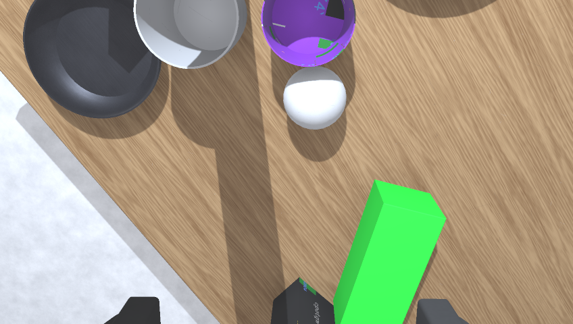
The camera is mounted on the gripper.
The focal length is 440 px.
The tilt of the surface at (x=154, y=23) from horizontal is 87 degrees.
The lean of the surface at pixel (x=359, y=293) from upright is 90 degrees.
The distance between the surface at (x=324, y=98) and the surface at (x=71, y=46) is 29 cm.
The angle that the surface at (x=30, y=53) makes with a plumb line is 7 degrees.
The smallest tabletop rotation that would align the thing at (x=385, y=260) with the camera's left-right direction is 76 degrees.
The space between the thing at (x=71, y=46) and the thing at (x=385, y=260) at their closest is 27 cm.
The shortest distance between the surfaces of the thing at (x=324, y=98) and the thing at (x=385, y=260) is 10 cm.
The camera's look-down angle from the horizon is 70 degrees.
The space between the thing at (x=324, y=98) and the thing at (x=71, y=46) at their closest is 13 cm.
